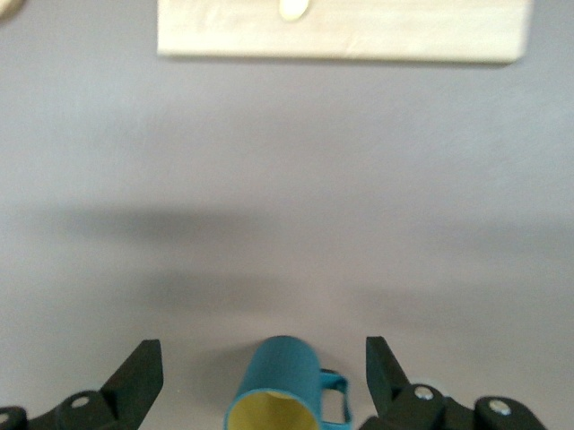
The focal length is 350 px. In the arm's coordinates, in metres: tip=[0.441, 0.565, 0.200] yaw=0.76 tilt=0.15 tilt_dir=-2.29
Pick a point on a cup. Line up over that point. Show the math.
Cup: pixel (280, 384)
Where the gripper would land: (304, 250)
Error right in the image ≈ -0.012 m
Error up in the image ≈ -0.089 m
Image right, in the arm's axes = (cos(yaw), sin(yaw)) = (cos(0.76), sin(0.76)) = (0.725, 0.689)
Image up, in the arm's axes = (-sin(yaw), cos(yaw)) = (-0.689, 0.725)
Move = error right * image right + error up * image up = -0.012 * (0.725, 0.689) + (-0.089) * (-0.689, 0.725) = (0.053, -0.073) m
Goal = tip + move = (0.441, 0.565) + (0.053, -0.073) = (0.494, 0.492) m
Length of the move = sqrt(0.053^2 + (-0.073)^2) = 0.090 m
Lined up already (within 0.02 m)? 0.090 >= 0.02, so no
